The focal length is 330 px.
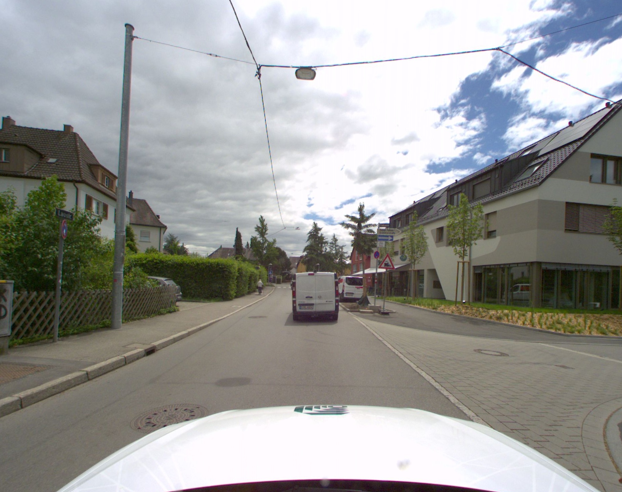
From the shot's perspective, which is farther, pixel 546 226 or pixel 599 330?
pixel 546 226

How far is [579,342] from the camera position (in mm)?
10570

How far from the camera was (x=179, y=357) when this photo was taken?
691cm

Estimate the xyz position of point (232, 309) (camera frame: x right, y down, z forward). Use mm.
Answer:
(-4098, 3310, 16784)

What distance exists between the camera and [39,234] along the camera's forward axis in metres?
7.50

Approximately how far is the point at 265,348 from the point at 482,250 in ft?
65.7

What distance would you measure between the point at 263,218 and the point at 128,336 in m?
58.8

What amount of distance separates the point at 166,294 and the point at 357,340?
8.47m

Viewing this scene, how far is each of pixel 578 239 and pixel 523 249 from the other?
2922 mm

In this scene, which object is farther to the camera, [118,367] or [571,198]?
[571,198]

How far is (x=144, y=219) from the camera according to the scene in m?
43.5

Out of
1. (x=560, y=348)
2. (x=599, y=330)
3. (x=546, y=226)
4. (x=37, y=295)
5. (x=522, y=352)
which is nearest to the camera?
(x=37, y=295)

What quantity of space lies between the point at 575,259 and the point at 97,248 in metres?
23.0

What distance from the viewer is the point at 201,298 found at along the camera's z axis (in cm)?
2076

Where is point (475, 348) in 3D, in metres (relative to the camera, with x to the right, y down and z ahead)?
(4.30, 2.64, 8.19)

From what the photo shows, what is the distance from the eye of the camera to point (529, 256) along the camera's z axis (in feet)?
61.3

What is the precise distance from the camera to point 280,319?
13220mm

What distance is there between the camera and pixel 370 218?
19.8m

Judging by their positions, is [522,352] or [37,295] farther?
[522,352]

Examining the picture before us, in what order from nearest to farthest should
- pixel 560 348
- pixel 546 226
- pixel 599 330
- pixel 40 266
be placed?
pixel 40 266 → pixel 560 348 → pixel 599 330 → pixel 546 226

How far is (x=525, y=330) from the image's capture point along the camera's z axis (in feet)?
41.6

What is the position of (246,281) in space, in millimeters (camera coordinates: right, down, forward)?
(-5540, 3079, 27890)

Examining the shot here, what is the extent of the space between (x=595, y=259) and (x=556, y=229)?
10.3ft
